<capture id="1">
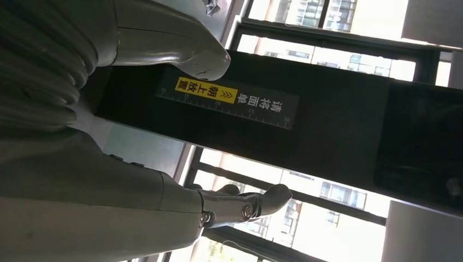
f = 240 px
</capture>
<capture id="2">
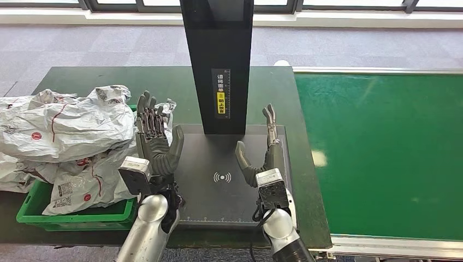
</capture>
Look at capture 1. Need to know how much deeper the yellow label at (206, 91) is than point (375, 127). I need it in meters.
0.061
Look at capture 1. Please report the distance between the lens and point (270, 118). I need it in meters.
0.296
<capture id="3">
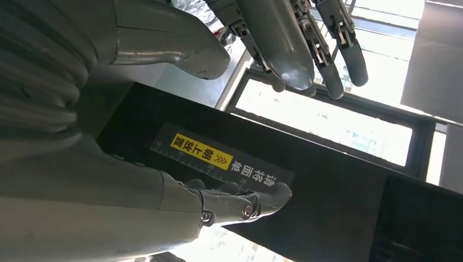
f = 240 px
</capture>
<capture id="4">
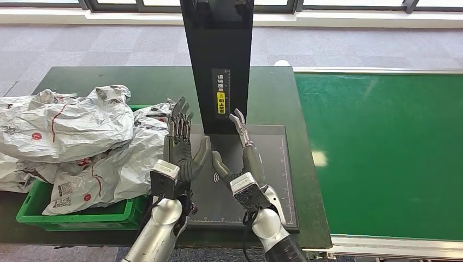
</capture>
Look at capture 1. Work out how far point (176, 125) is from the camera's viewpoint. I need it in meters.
0.326
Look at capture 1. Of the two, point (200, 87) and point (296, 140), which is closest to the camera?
point (296, 140)
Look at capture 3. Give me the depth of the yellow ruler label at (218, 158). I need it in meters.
0.309
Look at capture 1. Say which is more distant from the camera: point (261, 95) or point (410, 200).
point (261, 95)
